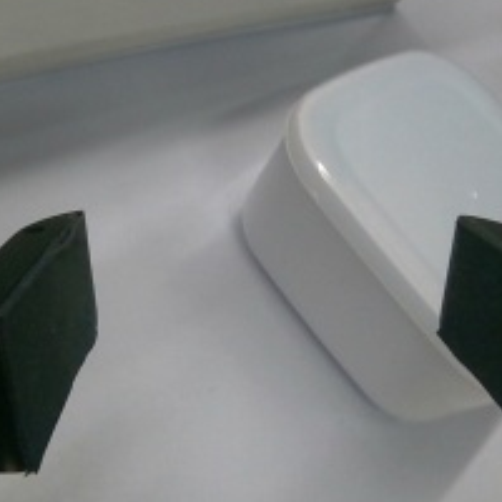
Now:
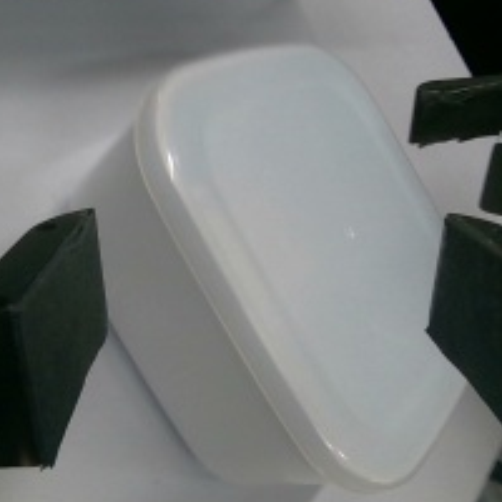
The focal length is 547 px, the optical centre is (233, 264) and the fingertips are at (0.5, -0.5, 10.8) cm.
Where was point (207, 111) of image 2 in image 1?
[339, 120]
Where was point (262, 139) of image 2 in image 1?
[387, 134]
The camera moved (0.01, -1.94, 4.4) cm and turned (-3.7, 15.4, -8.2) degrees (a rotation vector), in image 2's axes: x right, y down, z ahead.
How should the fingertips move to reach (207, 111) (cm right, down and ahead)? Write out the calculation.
In image 1: (339, 120)
Lens distortion: small
Corrected for the turn = (339, 120) rotated by (3.7, -15.4, 8.2) degrees = (214, 91)
Disparity in y = 91 - 111 = -20 px
Pixels from centre = 91 - 264 = -173 px
Depth = (focal length * move down - pixels from centre * move ahead) / disparity = (547 * (-1.94) - (-173) * 4.4) / (-20) = (-1061.18 - (-761.2)) / (-20) = -299.98 / (-20) = 15.0 cm
Right of the camera = (x - centre x) * depth / focal length = (207 - 233) * 15.0 / 547 = -0.7 cm
Down from the camera = (y - centre y) * depth / focal length = (111 - 264) * 15.0 / 547 = -4.2 cm
Offset = (right, down, depth) - fingertips = (-0.7, -4.2, 15.0) - (0.5, -0.5, 10.8) = (-1.2, -3.7, 4.2) cm
If I closed now, would that point be between the fingertips? no
